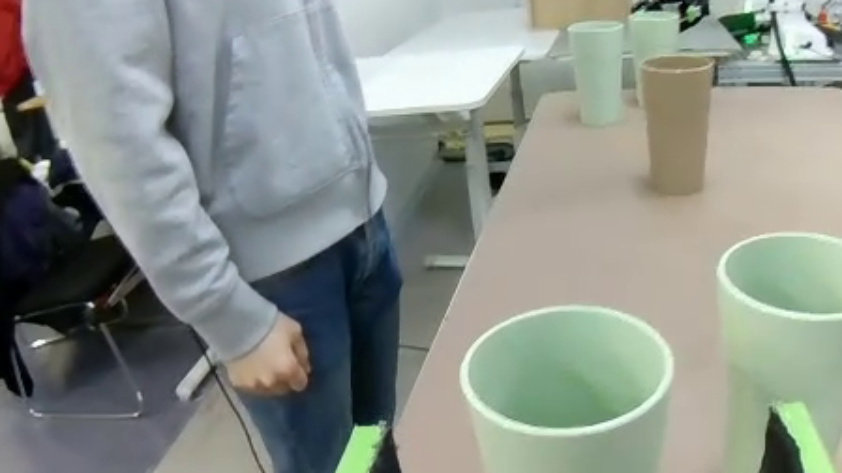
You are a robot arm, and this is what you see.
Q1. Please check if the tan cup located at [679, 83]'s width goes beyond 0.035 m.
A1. yes

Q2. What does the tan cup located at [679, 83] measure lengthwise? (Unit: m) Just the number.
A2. 0.172

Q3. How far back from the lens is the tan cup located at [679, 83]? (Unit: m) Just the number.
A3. 0.743

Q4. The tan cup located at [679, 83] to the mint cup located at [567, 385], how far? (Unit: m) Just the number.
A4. 0.510

